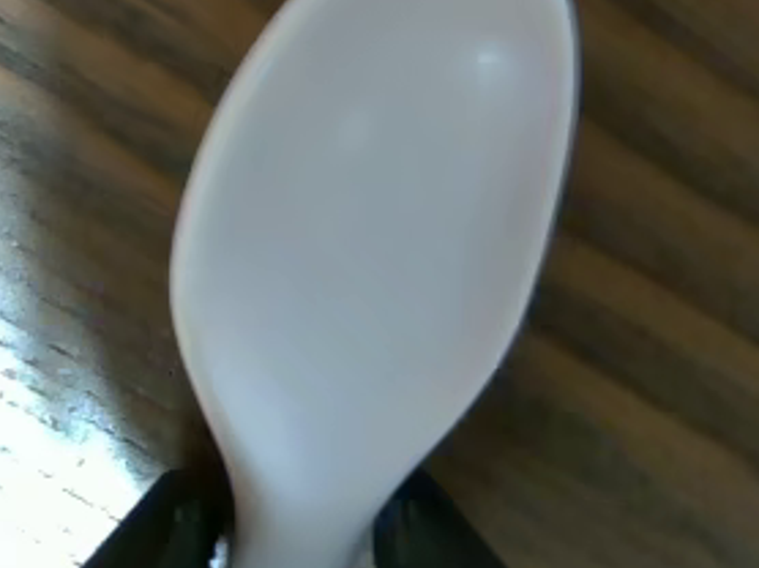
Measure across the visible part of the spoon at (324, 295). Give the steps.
True size: about 3.3 cm
Edges: (177, 239), (498, 362)
Size in the image = sqrt((498 - 177)^2 + (362 - 239)^2) = 344 px
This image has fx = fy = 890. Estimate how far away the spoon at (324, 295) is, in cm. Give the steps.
Distance = focal length * true size / size in the image = 890 * 3.3 / 344 = 8.5 cm
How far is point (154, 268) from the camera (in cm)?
8.9
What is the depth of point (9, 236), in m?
0.09
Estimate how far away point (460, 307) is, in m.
0.08
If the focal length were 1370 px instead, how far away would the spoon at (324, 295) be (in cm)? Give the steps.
Distance = focal length * true size / size in the image = 1370 * 3.3 / 344 = 13.1 cm
